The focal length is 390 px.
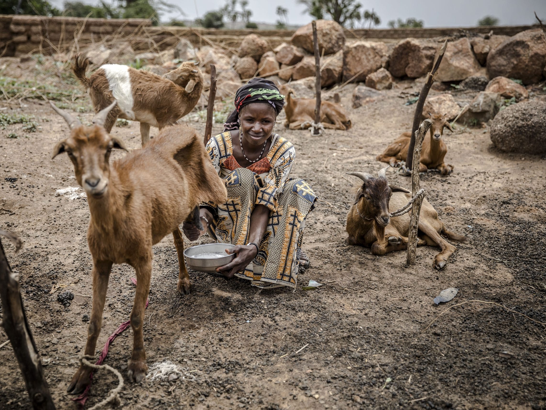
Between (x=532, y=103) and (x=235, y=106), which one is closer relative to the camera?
(x=235, y=106)

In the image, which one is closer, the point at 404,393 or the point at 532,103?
the point at 404,393

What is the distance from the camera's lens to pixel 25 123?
711cm

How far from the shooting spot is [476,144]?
8.53m

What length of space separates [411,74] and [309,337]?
10968 millimetres

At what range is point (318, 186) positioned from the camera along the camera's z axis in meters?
6.50

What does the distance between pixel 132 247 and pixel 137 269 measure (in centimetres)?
16

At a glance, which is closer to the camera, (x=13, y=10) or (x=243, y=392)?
(x=243, y=392)

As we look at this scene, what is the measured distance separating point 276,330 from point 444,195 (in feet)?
14.8

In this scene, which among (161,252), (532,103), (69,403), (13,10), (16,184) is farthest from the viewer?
(13,10)

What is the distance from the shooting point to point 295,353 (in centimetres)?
289

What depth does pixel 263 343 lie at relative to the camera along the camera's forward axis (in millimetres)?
2988

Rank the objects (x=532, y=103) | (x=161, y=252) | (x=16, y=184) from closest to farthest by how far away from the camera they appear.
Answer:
(x=161, y=252)
(x=16, y=184)
(x=532, y=103)

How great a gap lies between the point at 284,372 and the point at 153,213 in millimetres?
1419

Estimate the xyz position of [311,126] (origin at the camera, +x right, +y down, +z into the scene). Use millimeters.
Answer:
(968, -1940, 9678)

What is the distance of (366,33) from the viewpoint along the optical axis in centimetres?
1430

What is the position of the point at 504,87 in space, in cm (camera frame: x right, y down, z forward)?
(577, -292, 975)

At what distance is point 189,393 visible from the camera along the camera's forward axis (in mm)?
2503

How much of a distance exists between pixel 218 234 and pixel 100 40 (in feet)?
39.4

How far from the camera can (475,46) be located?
11.4 m

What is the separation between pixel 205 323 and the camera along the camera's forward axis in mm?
3186

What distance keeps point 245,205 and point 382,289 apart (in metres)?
1.61

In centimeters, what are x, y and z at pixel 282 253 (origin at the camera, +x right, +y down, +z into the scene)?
(8, 44, 352)
